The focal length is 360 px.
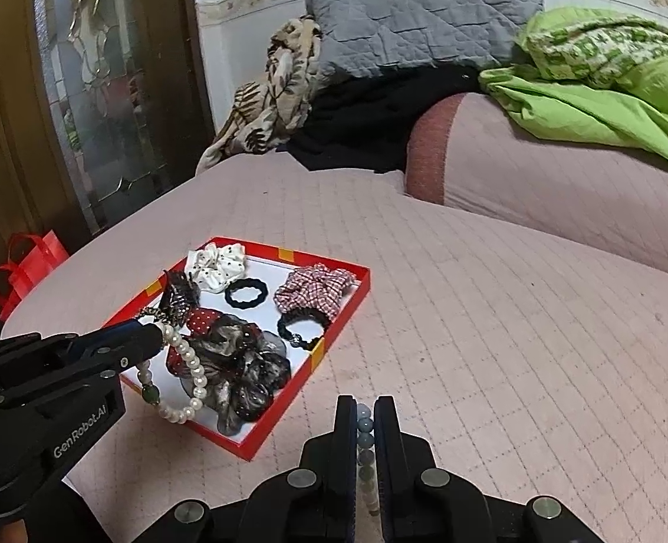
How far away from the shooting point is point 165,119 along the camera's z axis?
1.108 m

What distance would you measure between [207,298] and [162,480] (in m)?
0.248

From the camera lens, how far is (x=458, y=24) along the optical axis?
0.614 meters

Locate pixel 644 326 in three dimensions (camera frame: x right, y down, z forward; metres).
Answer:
(0.405, 0.059, 0.343)

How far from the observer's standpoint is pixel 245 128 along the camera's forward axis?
0.910 m

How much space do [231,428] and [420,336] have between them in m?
0.218

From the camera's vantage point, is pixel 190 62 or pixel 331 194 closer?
pixel 331 194

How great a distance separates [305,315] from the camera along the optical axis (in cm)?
41.1

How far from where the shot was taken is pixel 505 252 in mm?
504

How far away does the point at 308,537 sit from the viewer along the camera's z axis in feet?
0.197

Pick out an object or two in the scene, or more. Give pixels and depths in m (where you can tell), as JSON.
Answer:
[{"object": "pale grey-blue bead bracelet", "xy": [365, 460]}, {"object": "pink quilted bed", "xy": [542, 348], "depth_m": 0.345}, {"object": "tray", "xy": [317, 358], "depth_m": 0.347}]

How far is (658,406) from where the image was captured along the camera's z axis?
0.248m

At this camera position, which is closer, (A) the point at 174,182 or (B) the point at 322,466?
(B) the point at 322,466

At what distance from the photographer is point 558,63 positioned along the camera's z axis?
0.481 m

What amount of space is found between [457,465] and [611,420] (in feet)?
0.563

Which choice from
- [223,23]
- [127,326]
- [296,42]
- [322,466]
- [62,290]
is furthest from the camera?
[223,23]

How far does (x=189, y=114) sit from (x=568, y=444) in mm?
1396

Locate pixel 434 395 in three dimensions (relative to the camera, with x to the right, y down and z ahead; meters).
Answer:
(0.093, 0.115, 0.316)
